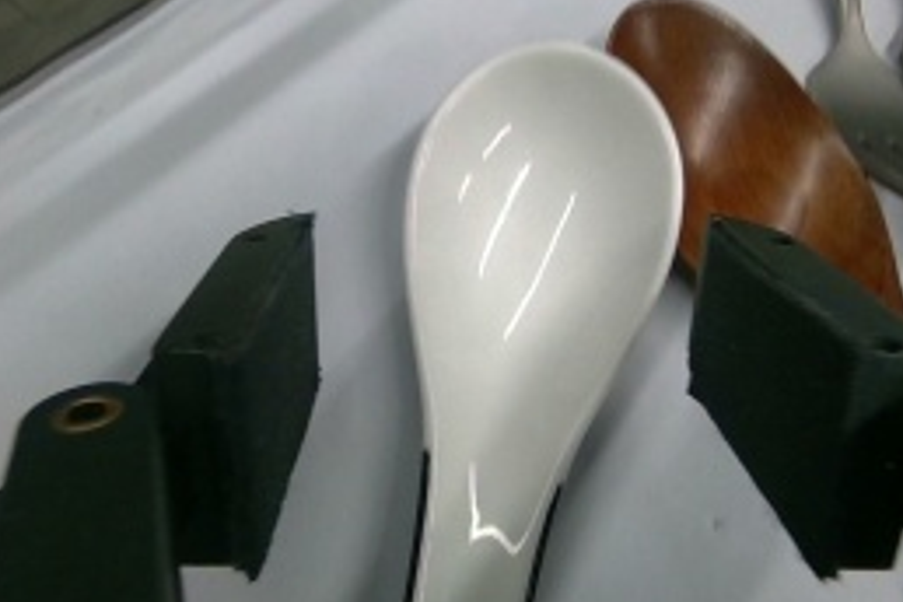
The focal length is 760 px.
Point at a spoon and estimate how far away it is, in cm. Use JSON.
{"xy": [547, 180], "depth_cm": 11.5}
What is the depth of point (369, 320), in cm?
12.2
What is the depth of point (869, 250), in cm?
11.1
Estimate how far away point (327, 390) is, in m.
0.12
